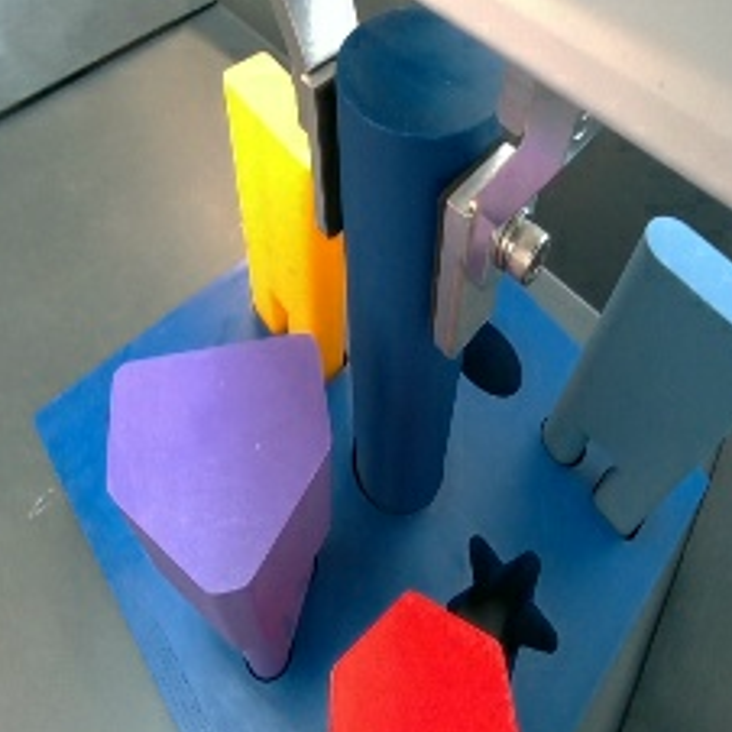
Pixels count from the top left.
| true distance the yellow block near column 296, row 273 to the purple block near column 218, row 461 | 95 mm |
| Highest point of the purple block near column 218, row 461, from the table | 151 mm |
